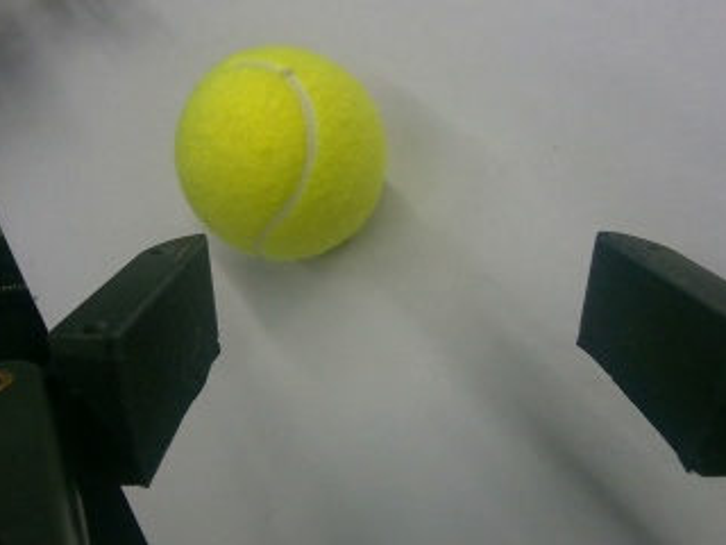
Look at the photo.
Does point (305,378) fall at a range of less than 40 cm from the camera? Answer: yes
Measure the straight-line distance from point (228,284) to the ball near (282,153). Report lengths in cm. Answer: approx. 7.5 cm
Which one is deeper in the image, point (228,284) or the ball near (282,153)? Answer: point (228,284)
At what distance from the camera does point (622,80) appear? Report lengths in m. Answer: approx. 0.171 m
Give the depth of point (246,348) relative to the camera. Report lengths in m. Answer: approx. 0.174 m
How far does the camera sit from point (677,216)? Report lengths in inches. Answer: approx. 5.8 in
